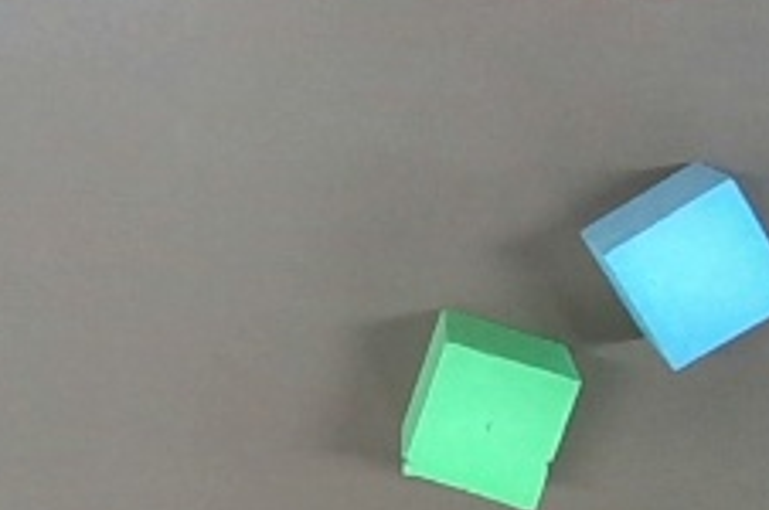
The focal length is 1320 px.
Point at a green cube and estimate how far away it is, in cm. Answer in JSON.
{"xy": [495, 396], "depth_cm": 55.8}
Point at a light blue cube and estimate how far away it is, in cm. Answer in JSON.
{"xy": [692, 260], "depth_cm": 54.6}
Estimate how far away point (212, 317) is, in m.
0.626
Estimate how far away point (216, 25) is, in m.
0.607
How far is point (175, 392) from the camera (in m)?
0.633
